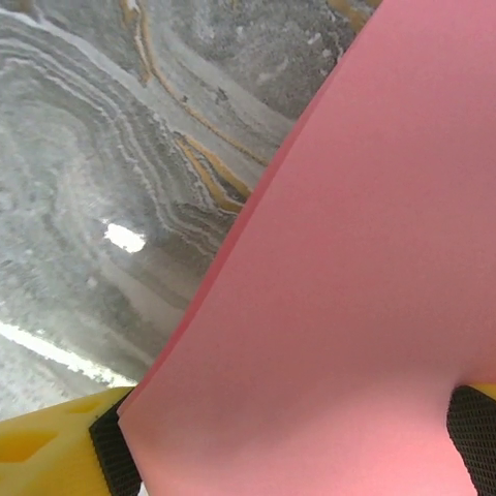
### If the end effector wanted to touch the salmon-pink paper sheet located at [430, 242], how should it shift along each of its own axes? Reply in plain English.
In the tool frame, the salmon-pink paper sheet is offset from the fingertips by 23 millimetres right, 40 millimetres up and 1 millimetre forward.

